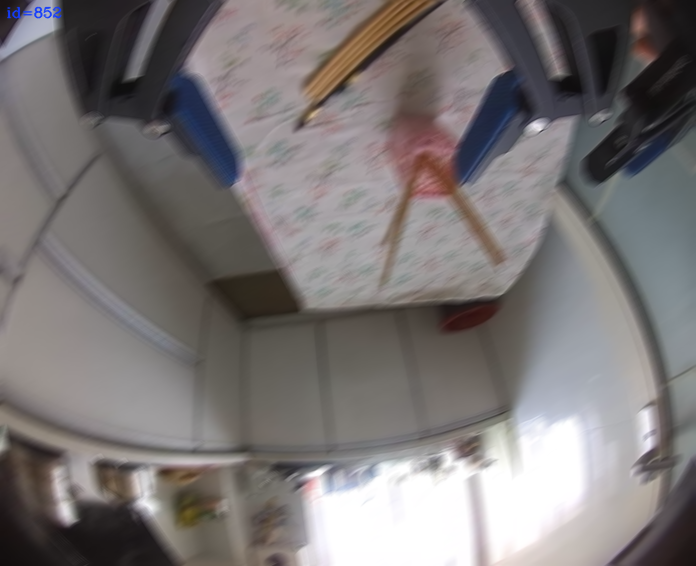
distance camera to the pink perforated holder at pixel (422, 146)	26 cm
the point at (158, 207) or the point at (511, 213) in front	The point at (511, 213)
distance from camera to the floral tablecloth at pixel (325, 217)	46 cm
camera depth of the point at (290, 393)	108 cm
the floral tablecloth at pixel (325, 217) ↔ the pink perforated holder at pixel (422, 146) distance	23 cm
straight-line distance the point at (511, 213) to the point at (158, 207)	101 cm
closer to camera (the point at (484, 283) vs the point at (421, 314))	The point at (484, 283)
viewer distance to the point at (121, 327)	48 cm
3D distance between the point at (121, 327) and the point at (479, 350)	136 cm
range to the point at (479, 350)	109 cm
